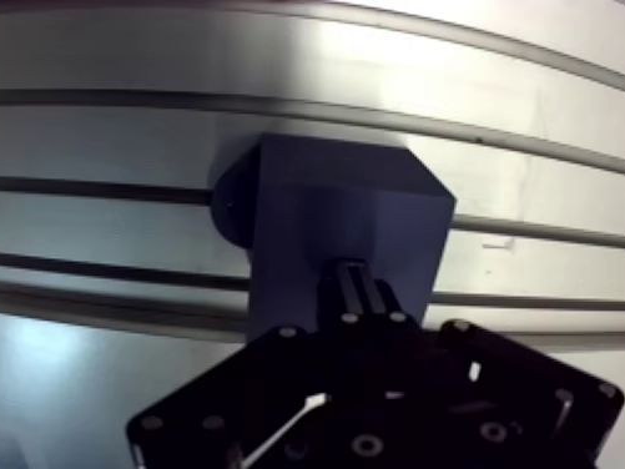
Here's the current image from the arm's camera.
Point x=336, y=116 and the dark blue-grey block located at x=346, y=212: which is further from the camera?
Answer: Point x=336, y=116.
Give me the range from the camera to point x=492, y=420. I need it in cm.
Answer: 9 centimetres.
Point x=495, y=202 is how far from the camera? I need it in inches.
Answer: 10 inches.
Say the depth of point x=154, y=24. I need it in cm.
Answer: 20 centimetres.
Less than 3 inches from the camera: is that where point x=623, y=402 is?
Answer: No.
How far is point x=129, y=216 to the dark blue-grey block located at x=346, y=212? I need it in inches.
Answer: 5 inches.
